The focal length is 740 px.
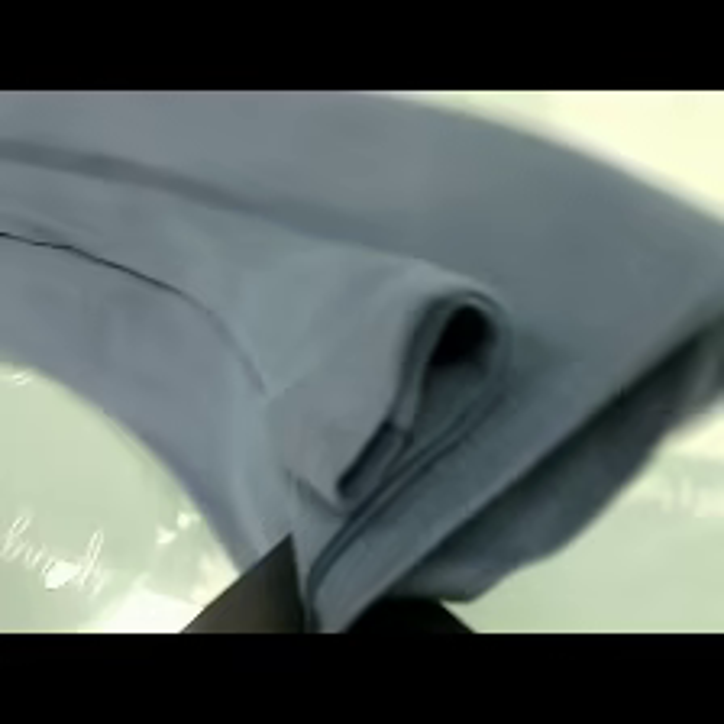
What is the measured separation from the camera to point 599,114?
28.1 cm

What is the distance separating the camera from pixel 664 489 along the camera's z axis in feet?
0.980

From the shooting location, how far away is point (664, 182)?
0.275 metres

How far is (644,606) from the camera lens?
1.017ft

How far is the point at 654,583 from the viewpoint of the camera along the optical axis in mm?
306

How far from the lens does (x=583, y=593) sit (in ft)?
1.055

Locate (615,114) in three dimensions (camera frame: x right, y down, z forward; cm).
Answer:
(11.3, -10.8, 27.9)

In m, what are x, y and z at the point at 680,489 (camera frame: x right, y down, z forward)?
(0.146, 0.035, 0.296)

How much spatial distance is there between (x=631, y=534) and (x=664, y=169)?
14.5 centimetres

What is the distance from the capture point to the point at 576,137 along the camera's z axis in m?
0.286

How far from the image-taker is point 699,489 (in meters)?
0.292

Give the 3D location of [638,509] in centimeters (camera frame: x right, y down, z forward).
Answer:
(13.3, 4.4, 30.5)

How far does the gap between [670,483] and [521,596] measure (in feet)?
0.273

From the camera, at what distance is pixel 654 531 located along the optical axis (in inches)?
11.93
